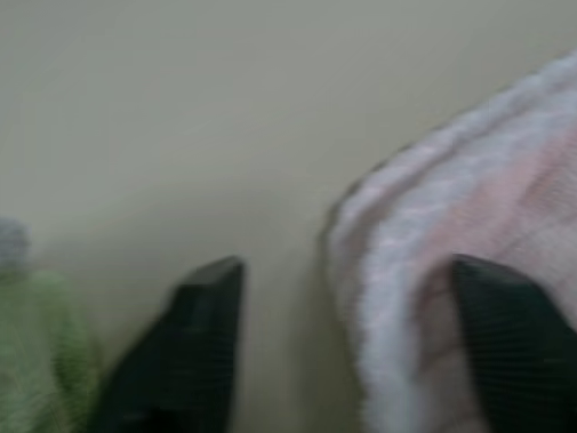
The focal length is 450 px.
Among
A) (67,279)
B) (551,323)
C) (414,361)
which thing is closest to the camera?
(551,323)

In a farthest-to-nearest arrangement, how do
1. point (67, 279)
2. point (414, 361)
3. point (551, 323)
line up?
point (67, 279) → point (414, 361) → point (551, 323)

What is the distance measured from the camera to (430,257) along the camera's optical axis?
10.1 cm

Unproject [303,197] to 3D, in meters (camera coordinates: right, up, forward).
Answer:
(0.004, 0.005, 0.122)

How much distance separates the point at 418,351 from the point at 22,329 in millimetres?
82

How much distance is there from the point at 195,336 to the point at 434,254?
57 mm

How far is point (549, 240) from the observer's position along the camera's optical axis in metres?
0.096

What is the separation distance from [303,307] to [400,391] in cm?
2.8

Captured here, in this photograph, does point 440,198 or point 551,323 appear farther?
point 440,198

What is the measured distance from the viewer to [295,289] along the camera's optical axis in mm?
107

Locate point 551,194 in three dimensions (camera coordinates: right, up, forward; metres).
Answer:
(0.061, 0.005, 0.101)

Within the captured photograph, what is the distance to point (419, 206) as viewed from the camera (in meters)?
0.103

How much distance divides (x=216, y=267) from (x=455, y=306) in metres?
0.052

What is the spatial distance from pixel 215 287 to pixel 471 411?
0.055 metres

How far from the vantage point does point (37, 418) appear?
0.083 metres

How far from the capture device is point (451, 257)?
0.100 m

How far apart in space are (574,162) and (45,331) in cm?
12.6

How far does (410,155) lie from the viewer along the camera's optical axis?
0.116m

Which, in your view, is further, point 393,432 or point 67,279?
point 67,279

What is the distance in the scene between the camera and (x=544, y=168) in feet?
0.342

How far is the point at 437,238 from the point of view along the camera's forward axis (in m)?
0.102

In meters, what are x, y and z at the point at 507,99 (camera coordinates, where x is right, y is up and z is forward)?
(0.057, 0.031, 0.116)

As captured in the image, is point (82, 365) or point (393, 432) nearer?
point (393, 432)
